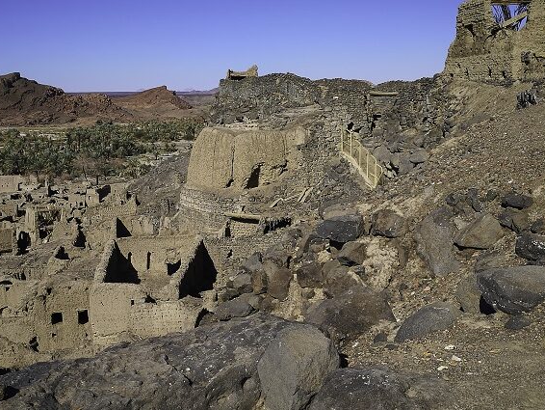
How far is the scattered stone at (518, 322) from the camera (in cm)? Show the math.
Opposite edges: (504, 325), (531, 320)
True size ~ 33.2 cm
Size in the image = sqrt((531 - 504)**2 + (325 - 320)**2) = 27 px
Focal length ~ 600 px
Distance from the camera = focal length * true size / size in the image = 600 * 33.2 / 27 = 737.8 cm
